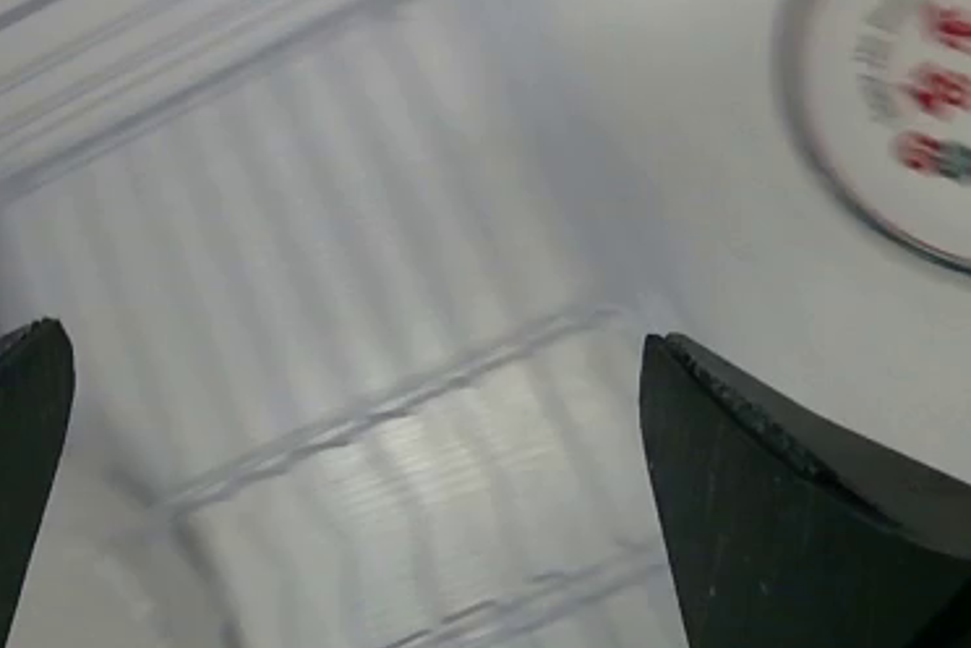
Sliding the camera sideways to centre the dish rack at 283,152, which way should it move, right or left?
left
Taking x to grow rightward, would the offset dx = x_centre - x_object for the dish rack at 283,152 be positive or negative?
positive
